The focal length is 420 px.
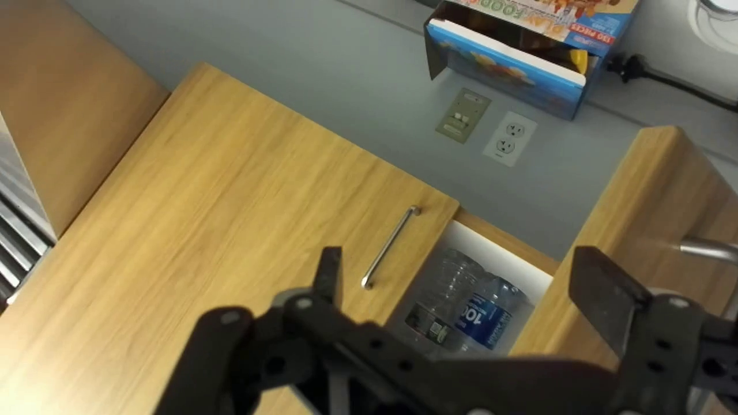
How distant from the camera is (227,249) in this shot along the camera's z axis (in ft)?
1.719

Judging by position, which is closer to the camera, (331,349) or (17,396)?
(331,349)

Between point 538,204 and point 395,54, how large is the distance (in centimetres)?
49.9

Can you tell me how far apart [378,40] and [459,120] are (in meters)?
0.313

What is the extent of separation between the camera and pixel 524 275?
527 millimetres

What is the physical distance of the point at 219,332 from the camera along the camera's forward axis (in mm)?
102

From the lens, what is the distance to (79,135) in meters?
0.564

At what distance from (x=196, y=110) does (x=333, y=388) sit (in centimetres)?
58.8

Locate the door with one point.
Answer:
[651, 212]

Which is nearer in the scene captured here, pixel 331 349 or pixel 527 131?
pixel 331 349

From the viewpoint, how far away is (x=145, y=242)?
556 millimetres

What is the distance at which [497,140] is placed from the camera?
88.8 cm

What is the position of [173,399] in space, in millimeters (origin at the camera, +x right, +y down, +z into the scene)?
(-38, 37, 83)

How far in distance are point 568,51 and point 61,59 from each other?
716 mm

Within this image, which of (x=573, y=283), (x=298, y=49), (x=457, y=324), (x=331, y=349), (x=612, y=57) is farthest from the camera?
(x=298, y=49)

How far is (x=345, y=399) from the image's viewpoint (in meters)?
0.100

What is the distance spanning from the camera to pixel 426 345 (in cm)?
64.9

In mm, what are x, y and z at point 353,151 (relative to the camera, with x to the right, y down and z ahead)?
(-22, -72, 532)
